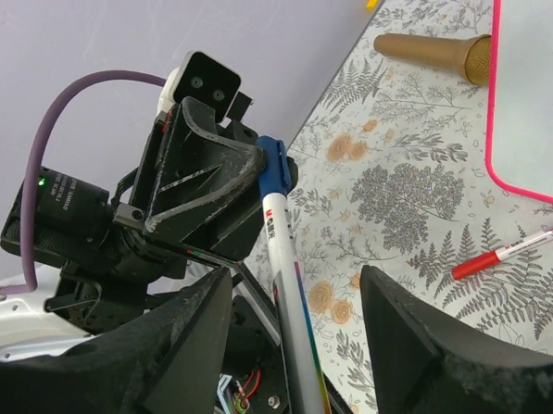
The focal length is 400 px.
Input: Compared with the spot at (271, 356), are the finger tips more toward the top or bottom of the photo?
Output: top
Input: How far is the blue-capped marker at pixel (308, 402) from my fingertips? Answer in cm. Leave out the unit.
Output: 5.4
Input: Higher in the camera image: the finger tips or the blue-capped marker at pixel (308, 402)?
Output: the finger tips
